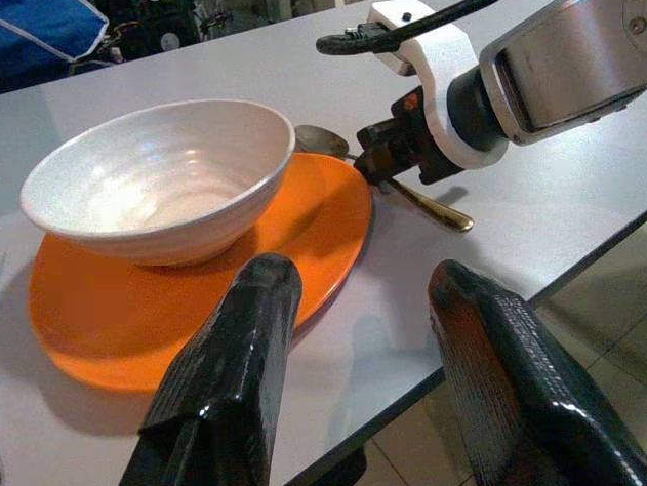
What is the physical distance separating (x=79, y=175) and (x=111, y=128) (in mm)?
38

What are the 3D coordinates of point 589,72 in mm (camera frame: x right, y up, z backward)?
(107, 69, -166)

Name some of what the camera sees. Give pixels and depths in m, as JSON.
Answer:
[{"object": "round orange plate", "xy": [119, 314], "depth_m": 0.218}]

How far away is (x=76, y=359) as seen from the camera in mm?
198

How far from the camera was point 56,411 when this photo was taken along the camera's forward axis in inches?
7.40

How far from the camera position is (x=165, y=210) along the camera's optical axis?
0.883 feet

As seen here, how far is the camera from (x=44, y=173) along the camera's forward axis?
0.231 m

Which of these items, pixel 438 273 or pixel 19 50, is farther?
pixel 19 50

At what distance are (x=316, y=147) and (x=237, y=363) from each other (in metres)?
0.294

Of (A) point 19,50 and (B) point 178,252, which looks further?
(A) point 19,50

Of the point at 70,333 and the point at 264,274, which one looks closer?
the point at 264,274

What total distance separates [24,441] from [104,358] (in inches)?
1.69

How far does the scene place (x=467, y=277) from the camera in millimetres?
85

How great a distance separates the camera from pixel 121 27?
865mm

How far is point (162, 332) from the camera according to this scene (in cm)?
20.7

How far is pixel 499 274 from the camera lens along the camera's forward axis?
0.236m

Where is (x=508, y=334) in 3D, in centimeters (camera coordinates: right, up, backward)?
(2.9, -1.5, -6.6)

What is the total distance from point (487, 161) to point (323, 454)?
175 mm
